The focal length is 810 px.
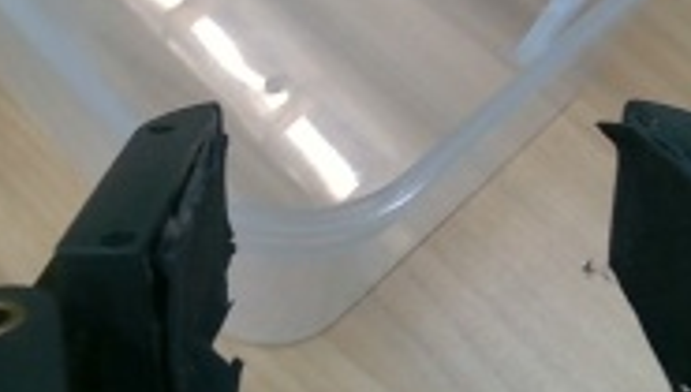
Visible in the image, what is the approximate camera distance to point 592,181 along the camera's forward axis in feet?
0.921

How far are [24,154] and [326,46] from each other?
10.8 centimetres

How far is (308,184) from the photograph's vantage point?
0.875 ft

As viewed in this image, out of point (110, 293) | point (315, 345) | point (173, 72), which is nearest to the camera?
point (110, 293)

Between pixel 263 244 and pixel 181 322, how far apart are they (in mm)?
179

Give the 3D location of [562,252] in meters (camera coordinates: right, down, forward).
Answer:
(0.071, 0.018, 0.268)

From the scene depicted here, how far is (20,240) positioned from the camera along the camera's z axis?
0.249 metres

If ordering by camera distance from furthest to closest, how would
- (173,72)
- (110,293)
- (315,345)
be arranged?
(173,72) → (315,345) → (110,293)

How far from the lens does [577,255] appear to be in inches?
10.55

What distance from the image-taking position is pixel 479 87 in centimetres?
29.1

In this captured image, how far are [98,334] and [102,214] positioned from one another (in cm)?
1.1

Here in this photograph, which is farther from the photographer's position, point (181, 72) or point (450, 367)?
point (181, 72)

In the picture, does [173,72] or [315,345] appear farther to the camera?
[173,72]

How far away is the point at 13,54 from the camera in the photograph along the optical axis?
27.5 cm

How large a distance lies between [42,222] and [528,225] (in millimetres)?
154

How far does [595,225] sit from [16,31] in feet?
0.686

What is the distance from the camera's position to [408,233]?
26.4cm

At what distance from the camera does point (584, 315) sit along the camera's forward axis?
0.260 meters

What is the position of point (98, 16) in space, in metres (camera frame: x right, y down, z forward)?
(-0.088, -0.064, 0.285)

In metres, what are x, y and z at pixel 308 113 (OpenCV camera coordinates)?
(-0.013, -0.029, 0.278)

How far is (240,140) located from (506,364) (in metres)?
0.110

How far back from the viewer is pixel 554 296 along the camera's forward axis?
261mm
